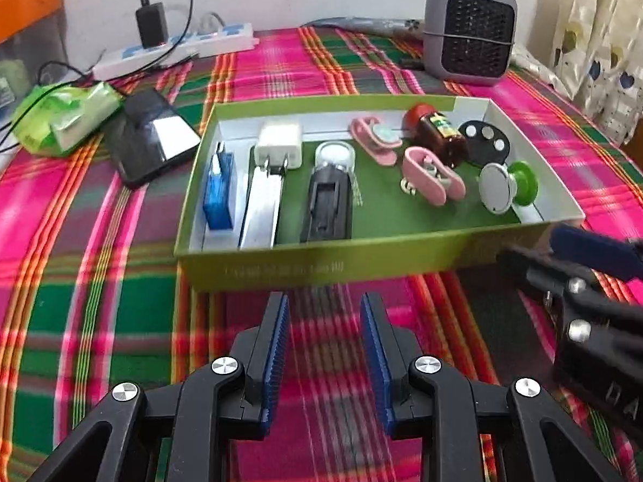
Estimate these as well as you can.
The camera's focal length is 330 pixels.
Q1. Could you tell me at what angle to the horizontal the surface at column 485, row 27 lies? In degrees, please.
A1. 84 deg

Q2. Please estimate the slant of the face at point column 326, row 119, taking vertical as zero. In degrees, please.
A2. 8 deg

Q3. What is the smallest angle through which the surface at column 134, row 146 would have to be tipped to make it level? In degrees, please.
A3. 1 deg

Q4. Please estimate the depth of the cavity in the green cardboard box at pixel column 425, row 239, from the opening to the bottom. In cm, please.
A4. 3cm

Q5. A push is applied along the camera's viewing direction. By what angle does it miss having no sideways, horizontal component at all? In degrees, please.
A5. 39 deg

